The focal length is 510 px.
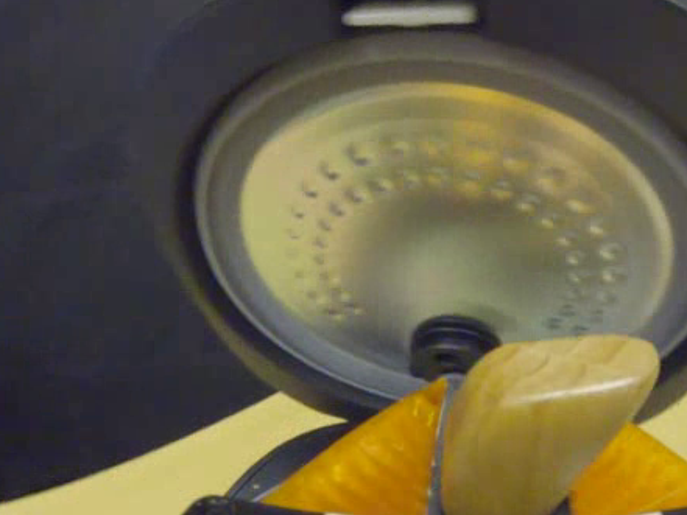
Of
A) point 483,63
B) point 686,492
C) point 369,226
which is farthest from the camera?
point 369,226

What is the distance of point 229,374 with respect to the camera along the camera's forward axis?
911 millimetres

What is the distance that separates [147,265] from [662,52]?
3.180 ft

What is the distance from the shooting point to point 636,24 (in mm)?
81

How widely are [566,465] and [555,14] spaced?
10.4 cm

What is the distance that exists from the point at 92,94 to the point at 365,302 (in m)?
0.901

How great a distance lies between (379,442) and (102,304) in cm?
88.7

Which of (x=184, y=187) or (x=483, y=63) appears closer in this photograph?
(x=483, y=63)

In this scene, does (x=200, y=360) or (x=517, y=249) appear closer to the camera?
(x=517, y=249)

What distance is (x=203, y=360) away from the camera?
36.52 inches

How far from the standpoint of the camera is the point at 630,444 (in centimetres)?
9.7

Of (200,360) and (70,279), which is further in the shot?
(200,360)

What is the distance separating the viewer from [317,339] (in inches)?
7.88

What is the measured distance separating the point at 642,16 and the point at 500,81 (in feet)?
0.129

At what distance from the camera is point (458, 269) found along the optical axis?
164mm

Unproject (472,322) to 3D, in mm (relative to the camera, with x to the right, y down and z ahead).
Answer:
(44, 27, 172)

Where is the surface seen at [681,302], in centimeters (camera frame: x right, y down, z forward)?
(10.4, 2.0, 13.3)

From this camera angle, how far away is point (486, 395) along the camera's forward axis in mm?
82

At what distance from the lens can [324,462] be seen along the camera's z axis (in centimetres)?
11.1

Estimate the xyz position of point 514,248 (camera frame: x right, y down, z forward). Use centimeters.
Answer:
(5.3, -0.3, 15.1)

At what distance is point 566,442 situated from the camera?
7.6 centimetres

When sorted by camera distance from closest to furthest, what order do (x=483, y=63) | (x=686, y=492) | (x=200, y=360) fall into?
(x=686, y=492)
(x=483, y=63)
(x=200, y=360)

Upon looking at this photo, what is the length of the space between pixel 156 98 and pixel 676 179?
148mm
